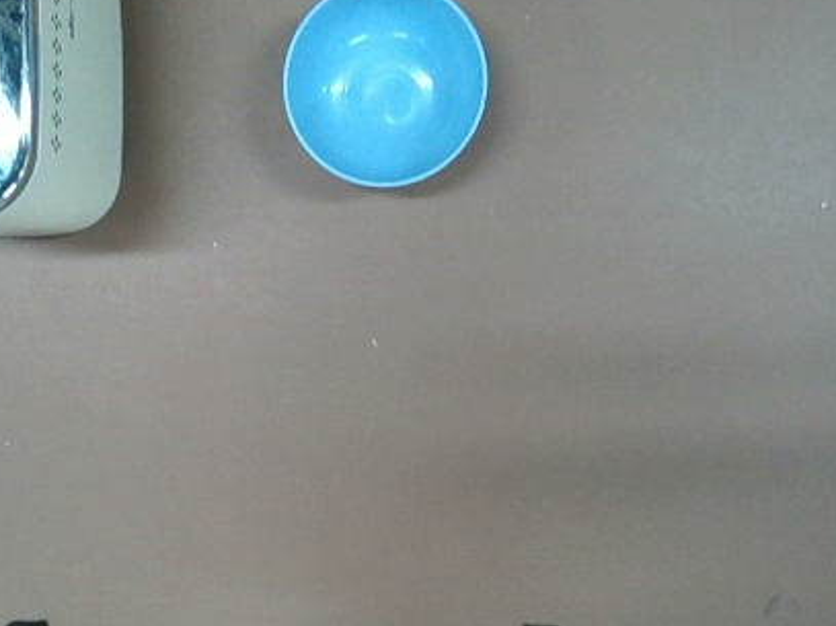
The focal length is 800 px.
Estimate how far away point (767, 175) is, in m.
0.57
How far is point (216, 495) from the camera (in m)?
0.61
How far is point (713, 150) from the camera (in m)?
0.57
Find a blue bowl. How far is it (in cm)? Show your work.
Position in the image: (385, 70)
Opposite edges: (311, 155), (459, 7)
Apparent size = sqrt((459 - 311)^2 + (155 - 7)^2) = 209 px
Real size ≈ 13.8 cm
Distance from the camera = focal length * real size / apparent size = 800 * 13.8 / 209 = 52.8 cm
